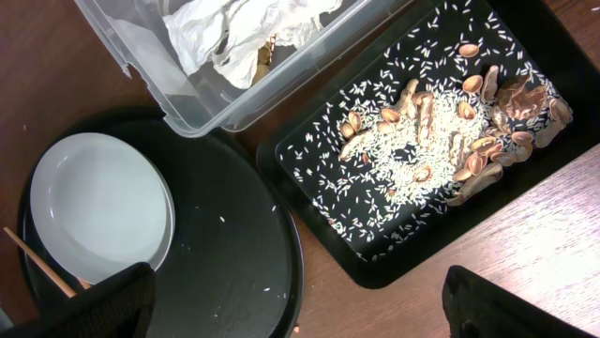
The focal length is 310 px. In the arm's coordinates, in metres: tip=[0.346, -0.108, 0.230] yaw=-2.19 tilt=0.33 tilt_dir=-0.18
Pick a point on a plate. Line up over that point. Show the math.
Plate: pixel (98, 197)
Spot straight below the gripper: (330, 174)
Offset right in the picture ~ -0.281 m
Offset up in the picture ~ -0.038 m
Picture right, in the arm's axes = (cos(yaw), sin(yaw)) = (cos(-2.19), sin(-2.19)) = (-0.580, -0.814)
Picture up, in the arm's axes = (-sin(yaw), cos(yaw)) = (0.814, -0.580)
Move = offset right * picture right + offset up * picture up = -0.281 * (-0.580, -0.814) + (-0.038) * (0.814, -0.580) = (0.132, 0.251) m
New position = tip + move = (0.346, -0.108) + (0.132, 0.251) = (0.478, 0.143) m
Distance to move = sqrt(0.132**2 + 0.251**2) = 0.284 m
Lined up already (within 0.02 m)? 0.284 >= 0.02, so no
